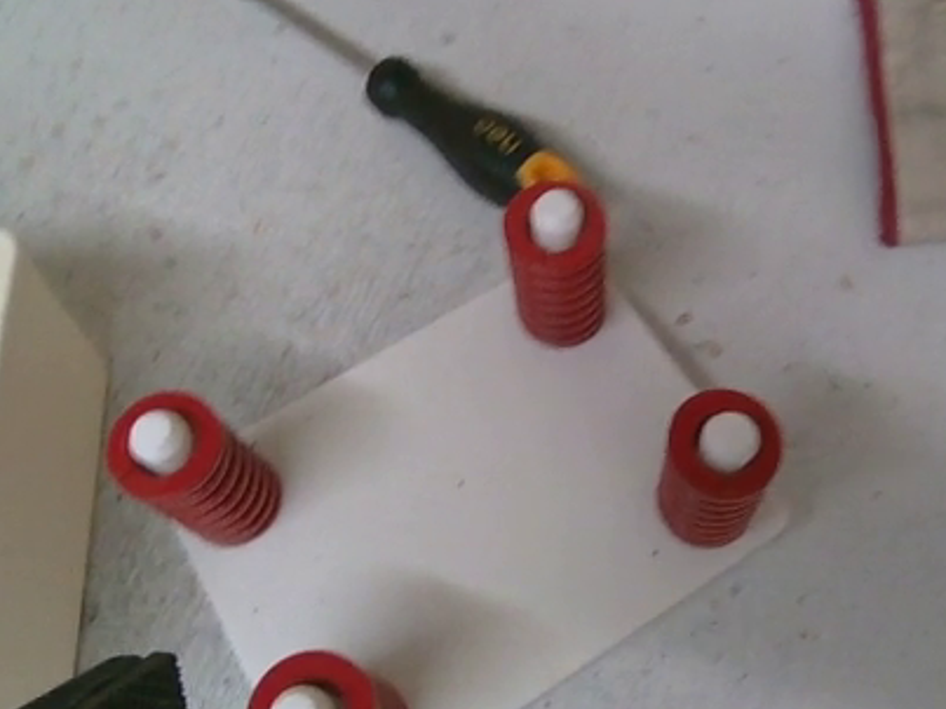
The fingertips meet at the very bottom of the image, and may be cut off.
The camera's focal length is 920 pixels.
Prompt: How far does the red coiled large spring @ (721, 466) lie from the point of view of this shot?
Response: Roughly 23.0 cm

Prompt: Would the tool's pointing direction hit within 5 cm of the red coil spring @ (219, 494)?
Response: No

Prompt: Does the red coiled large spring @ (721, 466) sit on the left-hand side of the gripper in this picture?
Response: No

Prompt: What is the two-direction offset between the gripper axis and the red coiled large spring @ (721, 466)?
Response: Right by 3.5 cm, down by 5.2 cm

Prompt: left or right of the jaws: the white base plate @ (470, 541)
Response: Left

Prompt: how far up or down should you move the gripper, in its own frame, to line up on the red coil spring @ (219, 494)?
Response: Down by 6.6 cm

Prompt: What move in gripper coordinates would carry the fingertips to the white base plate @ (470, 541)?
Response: Left by 3.6 cm, down by 10.5 cm, forward by 16.3 cm

